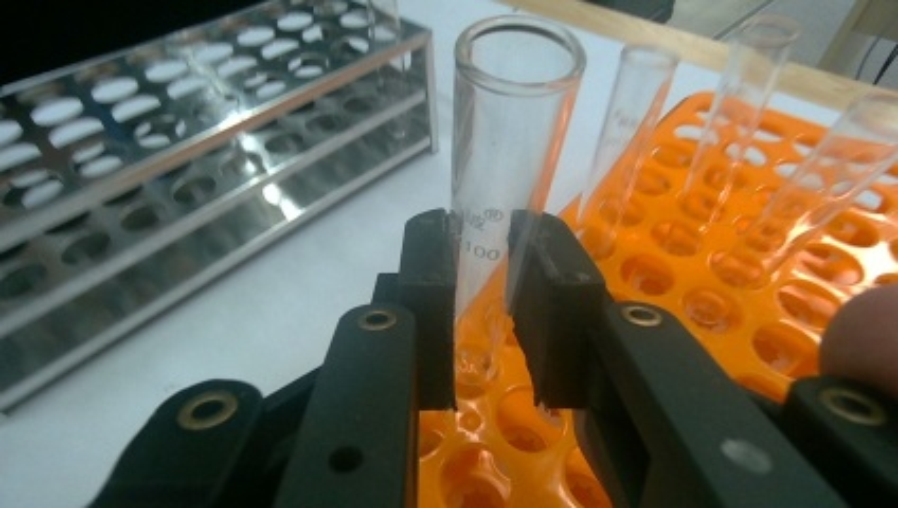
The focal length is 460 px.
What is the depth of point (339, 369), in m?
0.062
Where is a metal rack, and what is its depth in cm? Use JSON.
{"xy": [185, 142], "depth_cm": 17.4}
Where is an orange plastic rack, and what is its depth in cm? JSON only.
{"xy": [496, 449], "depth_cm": 12.0}
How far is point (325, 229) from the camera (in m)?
0.242
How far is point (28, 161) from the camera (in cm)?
16.7
